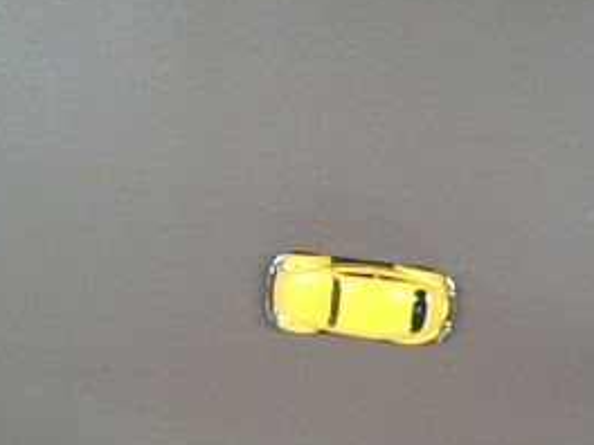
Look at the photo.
Query: How long is it, the car located at (358, 300)?
A: 71 mm B: 45 mm C: 176 mm D: 112 mm
Result: D: 112 mm
Query: Could you tell me the width of the car located at (358, 300)?
A: 73 mm B: 120 mm C: 44 mm D: 197 mm
Result: C: 44 mm
Query: How far from the camera would you say the car located at (358, 300) is?
A: 286 mm B: 507 mm
Result: B: 507 mm
